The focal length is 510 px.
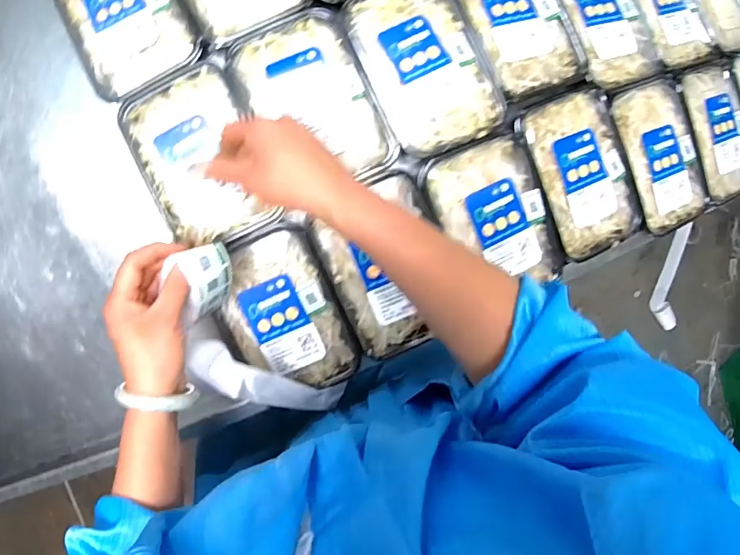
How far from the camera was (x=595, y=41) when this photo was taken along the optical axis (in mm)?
495

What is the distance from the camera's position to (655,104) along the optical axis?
0.537 meters

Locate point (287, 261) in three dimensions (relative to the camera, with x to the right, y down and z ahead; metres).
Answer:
(-0.083, -0.016, 0.509)

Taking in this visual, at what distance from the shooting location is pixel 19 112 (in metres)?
0.484

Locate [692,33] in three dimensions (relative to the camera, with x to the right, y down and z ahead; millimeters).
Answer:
(431, -316, 508)

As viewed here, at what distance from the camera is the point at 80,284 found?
1.776 feet

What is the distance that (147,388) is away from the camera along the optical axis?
1.192 ft

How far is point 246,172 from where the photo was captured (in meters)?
0.373

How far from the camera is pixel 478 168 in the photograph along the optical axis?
51.9cm

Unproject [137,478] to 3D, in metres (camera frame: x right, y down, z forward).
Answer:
(-0.185, 0.163, 0.359)

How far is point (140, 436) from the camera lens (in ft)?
1.185

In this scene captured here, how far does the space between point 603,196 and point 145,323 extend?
493mm

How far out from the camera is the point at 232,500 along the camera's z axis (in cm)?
28.0
